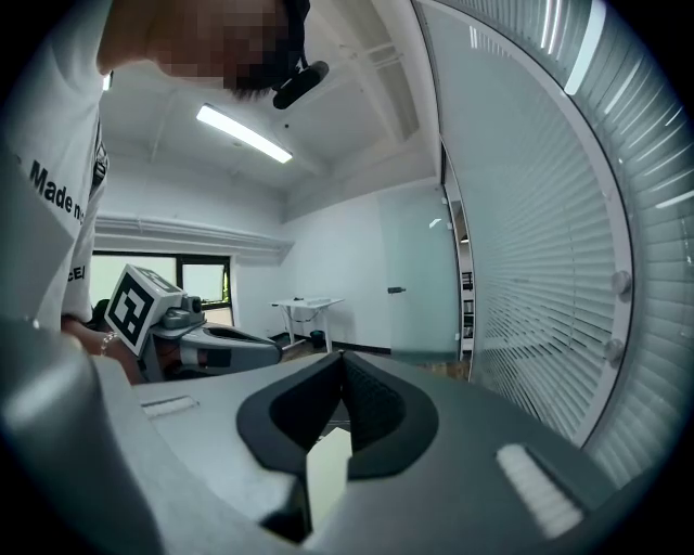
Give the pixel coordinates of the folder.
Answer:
(326, 473)

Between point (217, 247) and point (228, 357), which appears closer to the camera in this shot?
point (228, 357)

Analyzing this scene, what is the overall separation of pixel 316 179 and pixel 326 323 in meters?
2.682

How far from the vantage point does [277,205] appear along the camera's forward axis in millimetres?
3307

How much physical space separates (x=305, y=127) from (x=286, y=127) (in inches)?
10.47

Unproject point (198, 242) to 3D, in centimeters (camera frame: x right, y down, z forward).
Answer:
(-223.5, -44.5, 204.7)

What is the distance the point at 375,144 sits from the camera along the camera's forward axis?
2.377m

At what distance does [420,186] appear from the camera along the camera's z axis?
190.1 centimetres

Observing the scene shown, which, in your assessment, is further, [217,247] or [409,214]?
[217,247]

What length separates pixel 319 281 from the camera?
2.827 meters

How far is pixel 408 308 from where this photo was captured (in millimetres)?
1966

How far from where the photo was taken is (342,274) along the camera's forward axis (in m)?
2.574

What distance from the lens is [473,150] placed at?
55.5 cm

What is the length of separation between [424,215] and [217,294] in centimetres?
357.4

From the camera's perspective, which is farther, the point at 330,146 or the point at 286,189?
the point at 286,189

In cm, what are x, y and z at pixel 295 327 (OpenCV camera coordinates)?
(-96.9, 115.9, 316.5)

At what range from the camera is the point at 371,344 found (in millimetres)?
2334

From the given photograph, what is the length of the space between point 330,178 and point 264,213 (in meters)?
1.484
